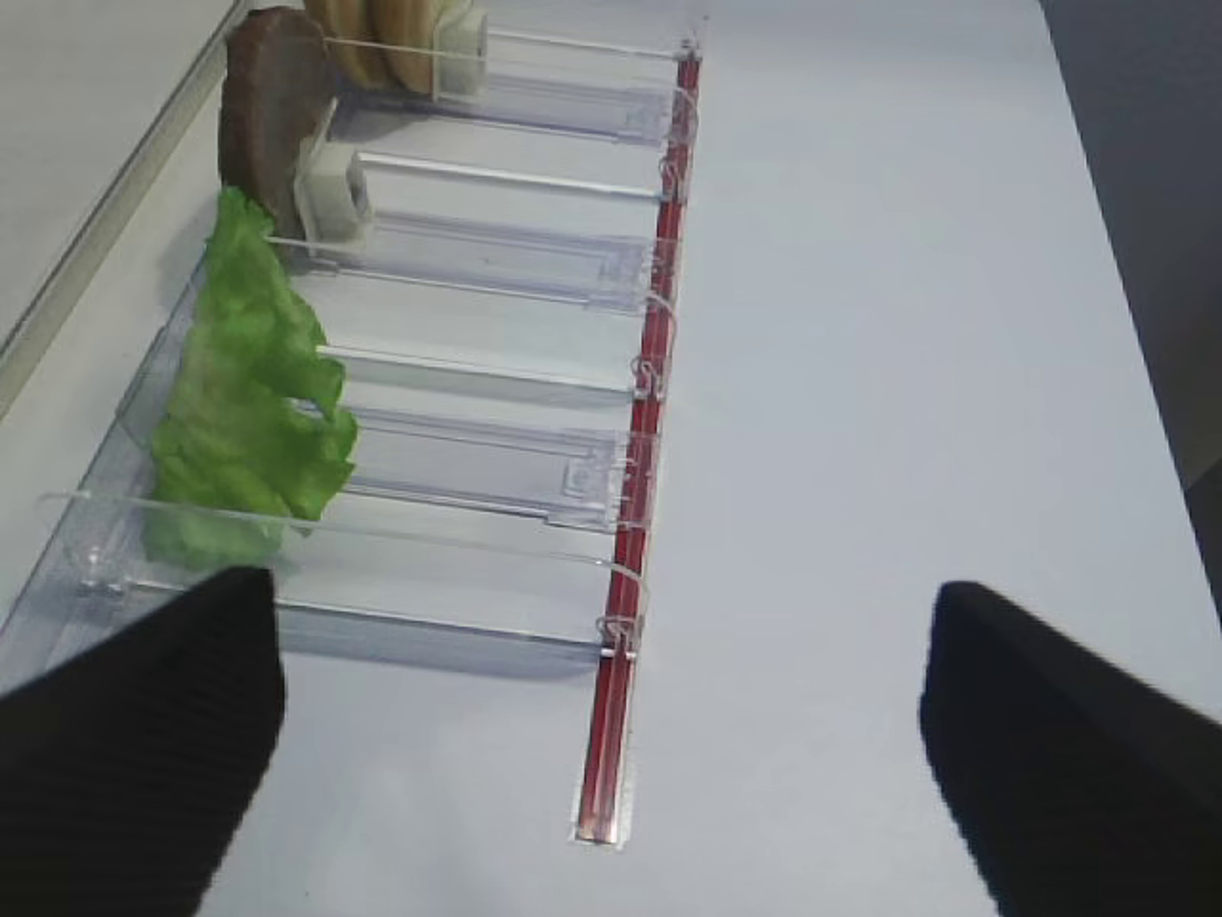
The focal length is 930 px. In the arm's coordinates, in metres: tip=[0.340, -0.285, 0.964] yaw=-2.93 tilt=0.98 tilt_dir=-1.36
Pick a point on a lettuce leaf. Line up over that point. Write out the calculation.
Lettuce leaf: pixel (239, 409)
Spot straight below the gripper: (601, 865)
Error right in the picture ≈ -0.109 m
Error up in the picture ≈ 0.112 m
Picture right, in the arm's axes = (cos(yaw), sin(yaw)) = (cos(-2.93), sin(-2.93)) = (-0.978, -0.210)
Picture up, in the arm's axes = (-sin(yaw), cos(yaw)) = (0.210, -0.978)
Move = error right × picture right + error up × picture up = -0.109 × (-0.978, -0.210) + 0.112 × (0.210, -0.978) = (0.130, -0.087) m
Target = tip + move = (0.340, -0.285) + (0.130, -0.087) = (0.470, -0.372) m
Distance to move = √(0.130² + (-0.087)²) = 0.156 m
Lined up before moving (within 0.02 m)? 0.156 ≥ 0.02, so no
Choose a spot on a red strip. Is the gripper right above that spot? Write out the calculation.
Red strip: pixel (640, 480)
Spot straight below the gripper: (601, 865)
Error right in the picture ≈ 0.012 m
Error up in the picture ≈ 0.128 m
Picture right, in the arm's axes = (cos(yaw), sin(yaw)) = (cos(-2.93), sin(-2.93)) = (-0.978, -0.210)
Picture up, in the arm's axes = (-sin(yaw), cos(yaw)) = (0.210, -0.978)
Move = error right × picture right + error up × picture up = 0.012 × (-0.978, -0.210) + 0.128 × (0.210, -0.978) = (0.015, -0.128) m
Target = tip + move = (0.340, -0.285) + (0.015, -0.128) = (0.355, -0.413) m
Distance to move = √(0.015² + (-0.128)²) = 0.129 m
Lined up (within 0.02 m)? 0.129 ≥ 0.02, so no
